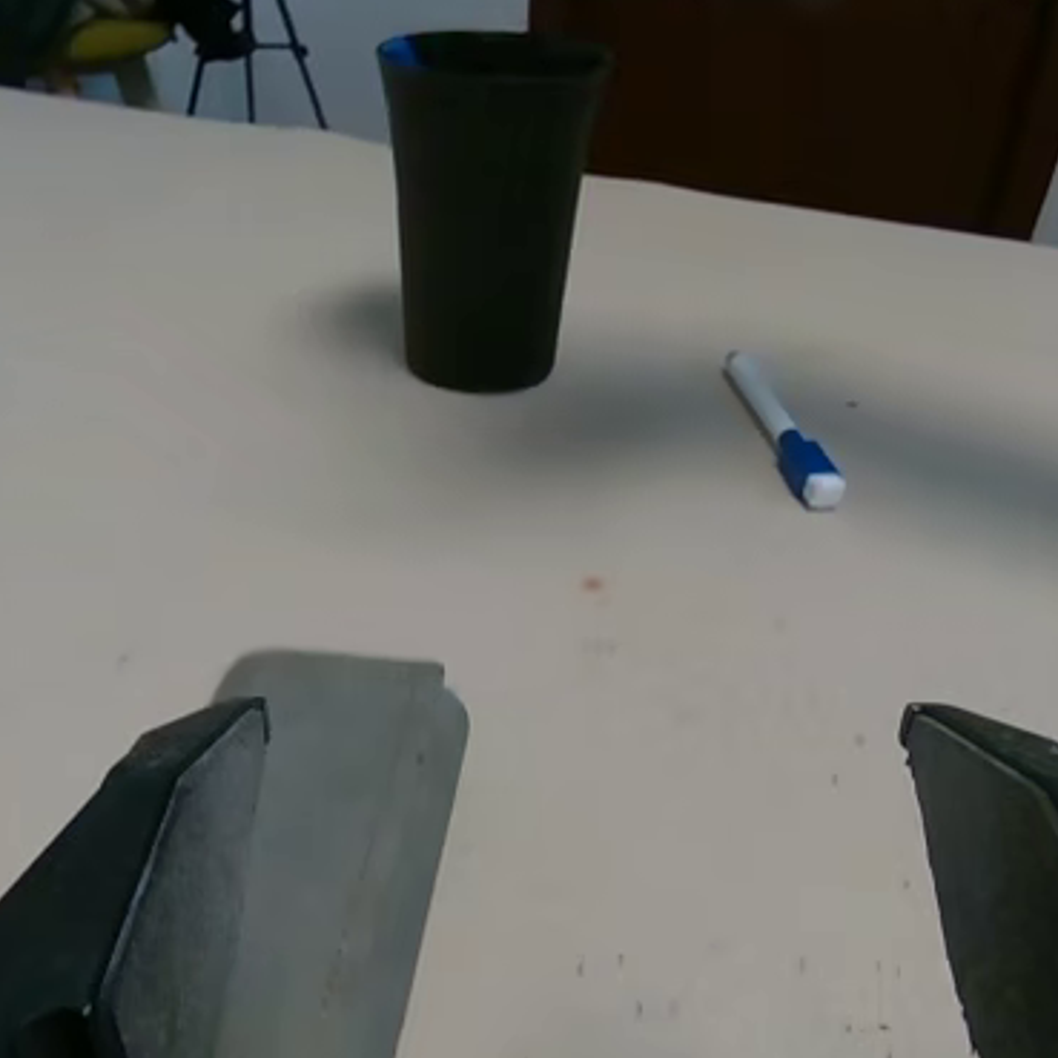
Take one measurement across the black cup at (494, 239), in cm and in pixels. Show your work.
Physical size ≈ 13.3 cm
Opposite edges: (494, 32), (494, 391)
Apparent size = 391 - 32 = 359 px
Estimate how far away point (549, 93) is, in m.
0.364
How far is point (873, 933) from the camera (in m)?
0.235
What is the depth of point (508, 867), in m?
0.247
